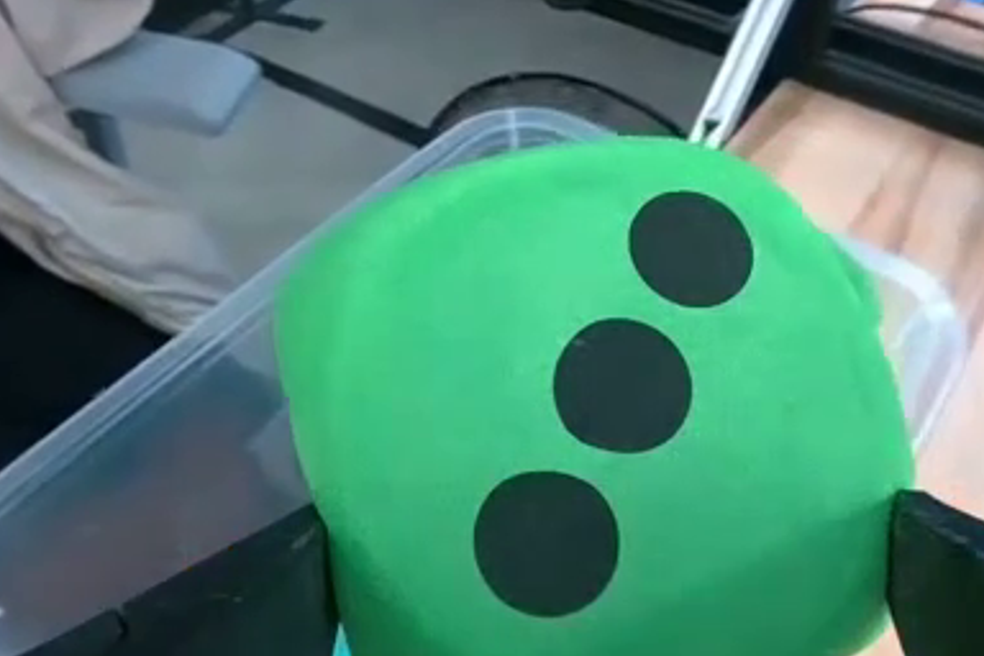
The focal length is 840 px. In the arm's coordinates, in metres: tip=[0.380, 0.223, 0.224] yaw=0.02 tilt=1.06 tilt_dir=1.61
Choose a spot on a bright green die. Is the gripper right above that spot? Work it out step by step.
Bright green die: pixel (595, 483)
Where the gripper would land: (632, 544)
Error right in the image ≈ -0.005 m
Error up in the image ≈ 0.001 m
Image right, in the arm's axes = (cos(yaw), sin(yaw)) = (cos(0.02), sin(0.02)) = (1.000, 0.020)
Image up, in the arm's axes = (-sin(yaw), cos(yaw)) = (-0.020, 1.000)
Move = error right × image right + error up × image up = -0.005 × (1.000, 0.020) + 0.001 × (-0.020, 1.000) = (-0.005, 0.001) m
New position = tip + move = (0.380, 0.223) + (-0.005, 0.001) = (0.375, 0.224) m
Distance to move = √((-0.005)² + 0.001²) = 0.005 m
Lined up (within 0.02 m)? 0.005 < 0.02, so yes
